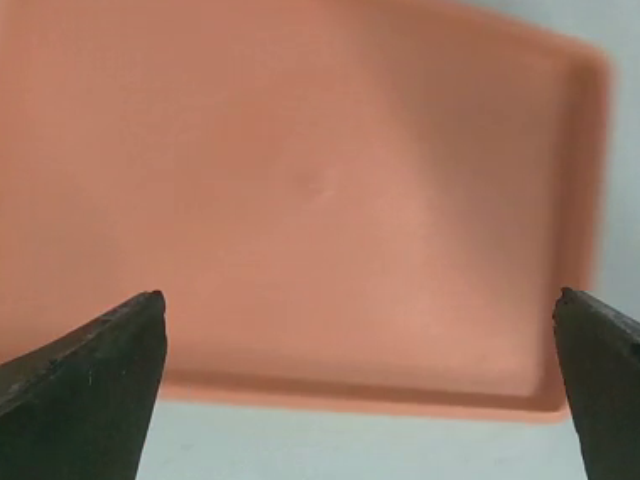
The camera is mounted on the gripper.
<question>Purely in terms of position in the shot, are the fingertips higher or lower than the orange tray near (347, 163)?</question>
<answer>lower</answer>
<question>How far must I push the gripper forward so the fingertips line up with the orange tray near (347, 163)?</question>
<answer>17.6 cm</answer>
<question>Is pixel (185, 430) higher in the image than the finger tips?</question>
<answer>no</answer>
